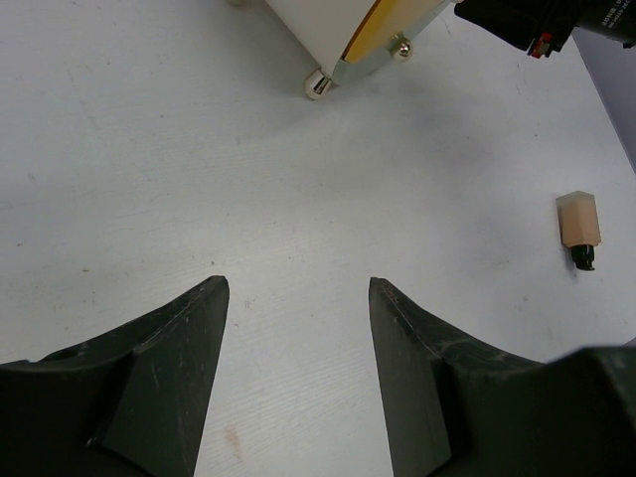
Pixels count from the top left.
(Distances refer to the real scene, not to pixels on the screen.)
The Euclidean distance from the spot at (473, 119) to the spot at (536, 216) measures 5.8 inches.
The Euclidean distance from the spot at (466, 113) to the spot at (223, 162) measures 12.7 inches.
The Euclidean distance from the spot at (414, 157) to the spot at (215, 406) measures 12.8 inches.
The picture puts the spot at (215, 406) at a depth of 12.0 inches.
